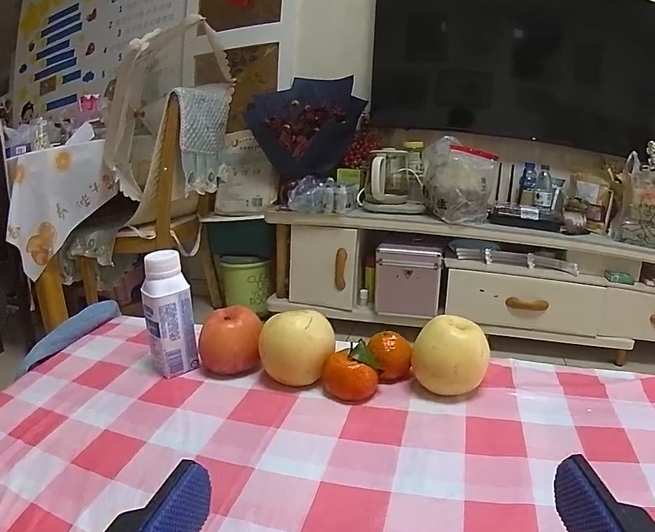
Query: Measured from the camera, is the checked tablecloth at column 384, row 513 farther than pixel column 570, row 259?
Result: No
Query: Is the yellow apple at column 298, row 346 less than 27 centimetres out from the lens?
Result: No
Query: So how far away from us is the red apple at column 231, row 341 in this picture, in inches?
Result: 17.9 inches
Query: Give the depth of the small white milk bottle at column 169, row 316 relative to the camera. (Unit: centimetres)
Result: 45.0 centimetres
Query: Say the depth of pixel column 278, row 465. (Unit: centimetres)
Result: 32.9 centimetres
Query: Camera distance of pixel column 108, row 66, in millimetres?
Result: 1978 millimetres
